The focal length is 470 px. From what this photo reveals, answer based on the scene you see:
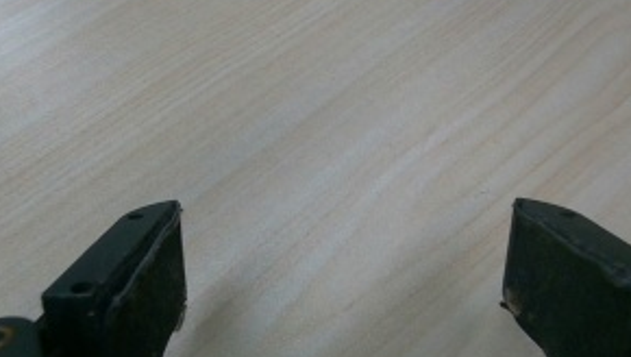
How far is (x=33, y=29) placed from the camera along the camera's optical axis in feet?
0.53

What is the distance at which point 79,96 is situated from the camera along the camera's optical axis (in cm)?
14.7

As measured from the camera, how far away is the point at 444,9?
0.17 metres

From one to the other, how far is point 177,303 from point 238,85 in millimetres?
79

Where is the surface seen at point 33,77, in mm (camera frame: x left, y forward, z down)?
(90, 151, -32)

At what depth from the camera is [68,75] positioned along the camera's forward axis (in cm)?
15.1

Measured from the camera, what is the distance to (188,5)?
16.7 cm

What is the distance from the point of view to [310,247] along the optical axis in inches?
4.84

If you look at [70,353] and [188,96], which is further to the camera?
[188,96]

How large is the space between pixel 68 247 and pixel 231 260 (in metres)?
0.04

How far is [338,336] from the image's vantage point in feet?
0.37

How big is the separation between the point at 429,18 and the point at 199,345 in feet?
0.42

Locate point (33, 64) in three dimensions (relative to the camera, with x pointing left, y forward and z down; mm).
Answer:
(92, 153, -37)

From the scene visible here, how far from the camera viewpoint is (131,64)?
15.3 centimetres

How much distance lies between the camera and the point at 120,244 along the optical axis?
7.4 centimetres

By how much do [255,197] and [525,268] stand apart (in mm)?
71

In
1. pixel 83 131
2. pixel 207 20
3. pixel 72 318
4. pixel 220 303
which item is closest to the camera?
pixel 72 318

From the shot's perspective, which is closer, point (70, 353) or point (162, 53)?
point (70, 353)

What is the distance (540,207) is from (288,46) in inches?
3.91

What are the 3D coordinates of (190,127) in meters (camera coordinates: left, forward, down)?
(0.037, 0.141, -0.015)

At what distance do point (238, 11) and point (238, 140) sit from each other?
5.4 centimetres

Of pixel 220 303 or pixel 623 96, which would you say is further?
pixel 623 96

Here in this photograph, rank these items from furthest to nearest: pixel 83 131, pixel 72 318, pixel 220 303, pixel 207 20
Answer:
pixel 207 20 > pixel 83 131 > pixel 220 303 > pixel 72 318
